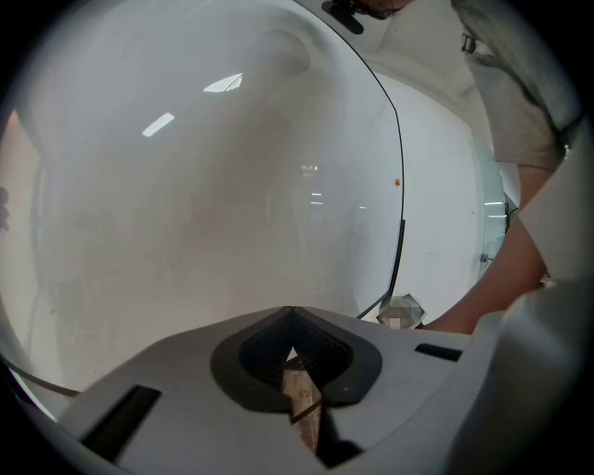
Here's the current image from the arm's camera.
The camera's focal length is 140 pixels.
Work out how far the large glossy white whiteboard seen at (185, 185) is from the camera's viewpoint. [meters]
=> around 0.093 meters
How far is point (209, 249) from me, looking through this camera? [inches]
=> around 4.4 inches
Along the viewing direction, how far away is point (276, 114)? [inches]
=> around 5.1 inches
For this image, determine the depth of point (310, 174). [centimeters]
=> around 17.3 centimeters
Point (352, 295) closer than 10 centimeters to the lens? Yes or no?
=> no
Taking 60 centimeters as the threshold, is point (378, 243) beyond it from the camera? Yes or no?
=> no
